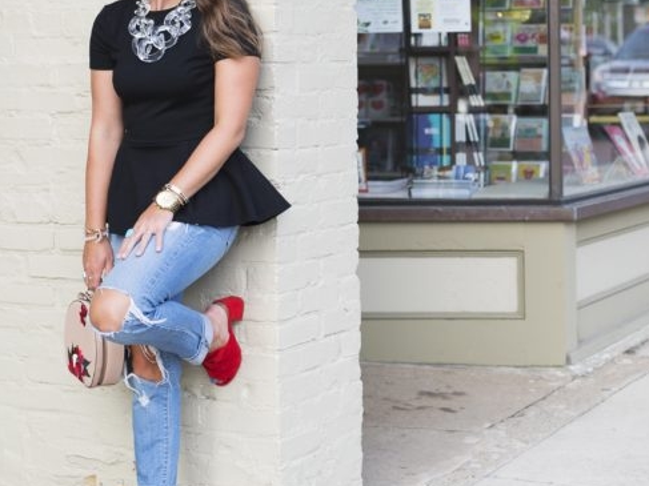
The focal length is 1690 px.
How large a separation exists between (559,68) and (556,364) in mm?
1414

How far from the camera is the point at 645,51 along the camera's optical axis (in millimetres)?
9093

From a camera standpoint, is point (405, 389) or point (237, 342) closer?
point (237, 342)

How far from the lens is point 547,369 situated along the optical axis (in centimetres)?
766

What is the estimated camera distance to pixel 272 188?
4714 millimetres

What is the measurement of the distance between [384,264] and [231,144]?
333 cm

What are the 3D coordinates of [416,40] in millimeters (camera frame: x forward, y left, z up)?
(8062, -439, 967)

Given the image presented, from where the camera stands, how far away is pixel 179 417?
4.86m

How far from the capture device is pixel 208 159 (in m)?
4.49

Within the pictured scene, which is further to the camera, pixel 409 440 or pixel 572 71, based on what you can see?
pixel 572 71

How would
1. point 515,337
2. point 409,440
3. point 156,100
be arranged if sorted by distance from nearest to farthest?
point 156,100
point 409,440
point 515,337

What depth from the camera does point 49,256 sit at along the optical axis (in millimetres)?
5129

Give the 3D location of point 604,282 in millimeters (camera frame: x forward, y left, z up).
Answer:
(8224, -1348, -192)

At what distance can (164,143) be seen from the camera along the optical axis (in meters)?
4.62

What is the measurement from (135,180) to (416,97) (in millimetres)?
3645

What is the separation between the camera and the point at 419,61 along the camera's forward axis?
26.5 feet

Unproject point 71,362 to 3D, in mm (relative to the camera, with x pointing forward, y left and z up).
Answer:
(4674, 702, -333)

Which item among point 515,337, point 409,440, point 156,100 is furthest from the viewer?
point 515,337

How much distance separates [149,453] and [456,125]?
12.3 ft

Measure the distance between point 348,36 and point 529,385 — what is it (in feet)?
8.60

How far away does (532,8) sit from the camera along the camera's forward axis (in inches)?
312

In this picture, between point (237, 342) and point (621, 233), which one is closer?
point (237, 342)

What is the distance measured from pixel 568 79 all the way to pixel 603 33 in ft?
1.76
